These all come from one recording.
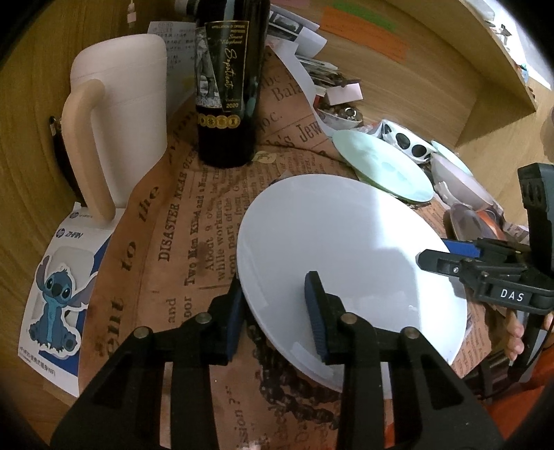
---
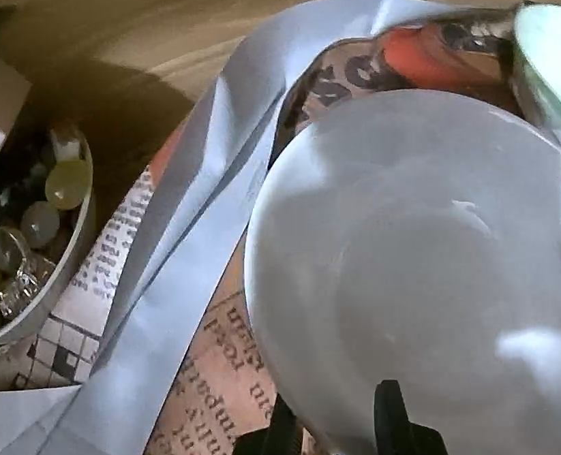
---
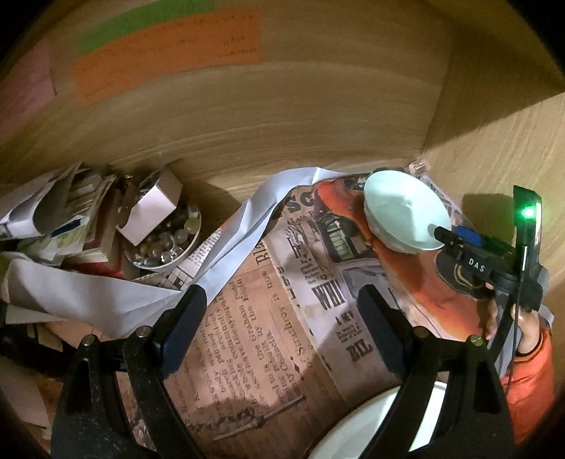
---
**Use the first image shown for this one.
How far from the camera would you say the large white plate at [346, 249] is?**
Around 16.2 centimetres.

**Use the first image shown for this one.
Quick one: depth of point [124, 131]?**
Close to 10.9 centimetres.

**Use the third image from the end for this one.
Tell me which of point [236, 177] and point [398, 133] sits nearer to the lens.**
Point [236, 177] is closest.

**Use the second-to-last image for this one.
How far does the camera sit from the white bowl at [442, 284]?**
It's about 16.2 centimetres away.

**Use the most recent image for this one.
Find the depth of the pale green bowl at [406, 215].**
It's about 30.4 centimetres away.

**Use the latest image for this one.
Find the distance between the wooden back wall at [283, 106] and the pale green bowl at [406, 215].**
roughly 24.4 centimetres

